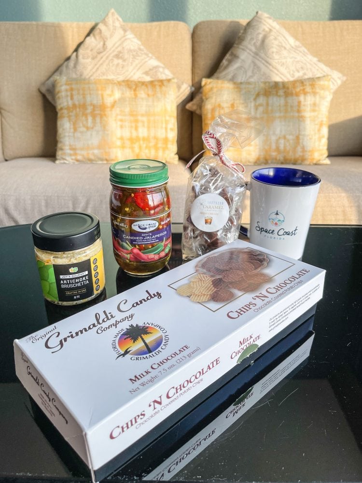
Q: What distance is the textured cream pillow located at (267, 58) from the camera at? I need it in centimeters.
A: 170 centimetres.
